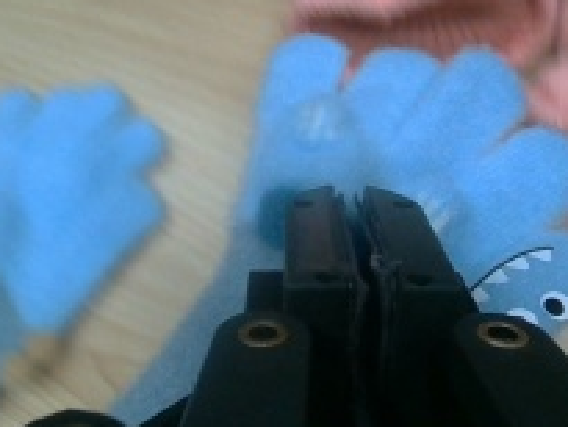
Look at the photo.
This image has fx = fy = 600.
Please determine how far apart the spot at (x=209, y=173) and the blue shark glove at (x=422, y=137) are. [mm] Answer in a sentence. -> distance from the spot at (x=209, y=173) to the blue shark glove at (x=422, y=137) is roughly 124 mm
What's the camera depth reading for the spot at (x=1, y=159)? [mm] Answer in a sentence. -> The camera is separated from the spot at (x=1, y=159) by 213 mm.
How far is it from the spot at (x=114, y=48) over to the spot at (x=508, y=131)? [mm] Answer in a sentence. -> The Euclidean distance from the spot at (x=114, y=48) to the spot at (x=508, y=131) measures 194 mm.
Roughly how far is the spot at (x=29, y=314) from the spot at (x=439, y=336) in the actual scene? [mm] Answer in a sentence. -> From the spot at (x=29, y=314) to the spot at (x=439, y=336) it is 147 mm.
Which of the blue shark glove at (x=422, y=137) and the spot at (x=439, y=336) is the camera farther from? Answer in a sentence. -> Depth comparison of the blue shark glove at (x=422, y=137) and the spot at (x=439, y=336): the farther is the blue shark glove at (x=422, y=137).
how far the spot at (x=1, y=159) from the spot at (x=475, y=4)
[mm] Answer in a sentence. -> Measured point to point, the spot at (x=1, y=159) and the spot at (x=475, y=4) are 178 mm apart.
depth of the spot at (x=114, y=48)
[mm] Answer in a sentence. -> Looking through the camera, the spot at (x=114, y=48) is about 257 mm away.
the camera and the spot at (x=508, y=131) less than 200 mm apart? True or false? -> True
